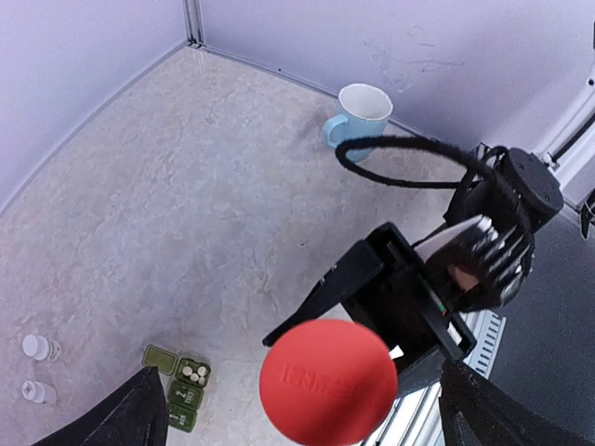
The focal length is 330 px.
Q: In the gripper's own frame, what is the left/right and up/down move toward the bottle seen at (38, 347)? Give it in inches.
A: left 13.1, down 7.5
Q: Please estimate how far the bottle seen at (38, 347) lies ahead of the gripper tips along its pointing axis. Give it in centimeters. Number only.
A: 14.4
